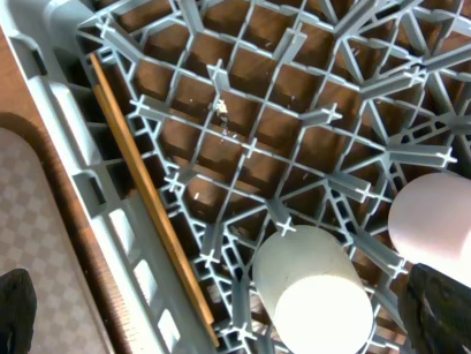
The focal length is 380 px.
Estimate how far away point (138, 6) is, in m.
0.319
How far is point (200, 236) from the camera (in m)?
0.316
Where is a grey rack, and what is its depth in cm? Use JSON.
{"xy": [451, 120], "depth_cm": 29.3}
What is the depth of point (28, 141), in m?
0.339
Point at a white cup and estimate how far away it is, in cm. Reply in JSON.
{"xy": [316, 302], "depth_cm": 22.0}
